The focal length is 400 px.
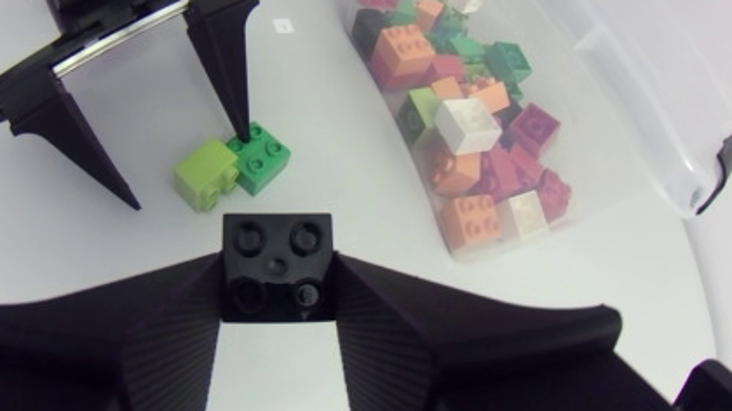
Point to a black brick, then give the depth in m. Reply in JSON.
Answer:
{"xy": [277, 244], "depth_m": 0.104}

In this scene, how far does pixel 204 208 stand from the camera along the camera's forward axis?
214mm

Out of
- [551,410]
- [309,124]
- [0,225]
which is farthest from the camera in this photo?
[309,124]

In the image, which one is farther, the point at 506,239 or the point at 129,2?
the point at 506,239

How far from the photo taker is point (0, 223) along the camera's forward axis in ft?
0.539

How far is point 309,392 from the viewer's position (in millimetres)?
201

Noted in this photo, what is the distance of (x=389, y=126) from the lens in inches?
11.52

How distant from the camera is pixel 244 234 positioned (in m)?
0.104

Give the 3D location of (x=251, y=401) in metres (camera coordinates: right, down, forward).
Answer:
(-0.055, 0.107, 0.189)

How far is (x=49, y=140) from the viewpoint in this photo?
0.139 meters

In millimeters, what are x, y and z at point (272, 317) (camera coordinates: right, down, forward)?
(-24, 31, 103)

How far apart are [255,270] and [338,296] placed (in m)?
0.023

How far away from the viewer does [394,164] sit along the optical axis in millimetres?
279

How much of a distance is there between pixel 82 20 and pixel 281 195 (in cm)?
15.3

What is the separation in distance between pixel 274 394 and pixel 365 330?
149mm

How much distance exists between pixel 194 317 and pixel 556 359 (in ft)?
0.202

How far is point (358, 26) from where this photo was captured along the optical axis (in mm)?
292

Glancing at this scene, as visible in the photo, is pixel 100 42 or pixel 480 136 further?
pixel 480 136
